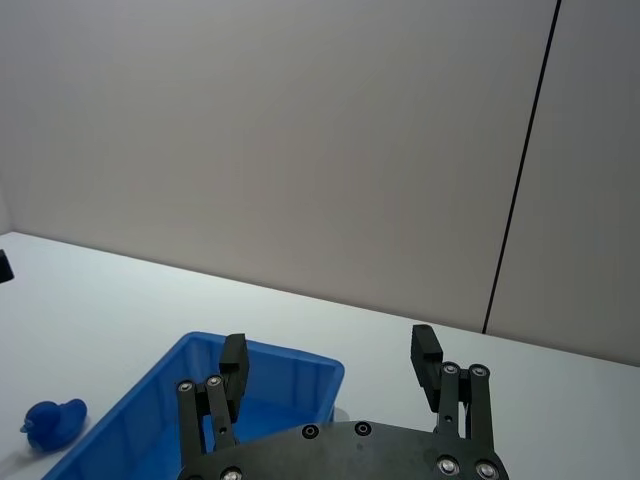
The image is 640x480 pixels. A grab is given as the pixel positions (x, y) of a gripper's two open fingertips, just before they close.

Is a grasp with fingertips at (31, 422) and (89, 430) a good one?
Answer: Yes

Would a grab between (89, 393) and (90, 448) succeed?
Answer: No

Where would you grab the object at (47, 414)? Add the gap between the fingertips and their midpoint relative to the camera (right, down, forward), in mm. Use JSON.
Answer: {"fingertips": [[60, 456], [69, 397]], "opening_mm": 74, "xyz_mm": [-244, 178, 376]}

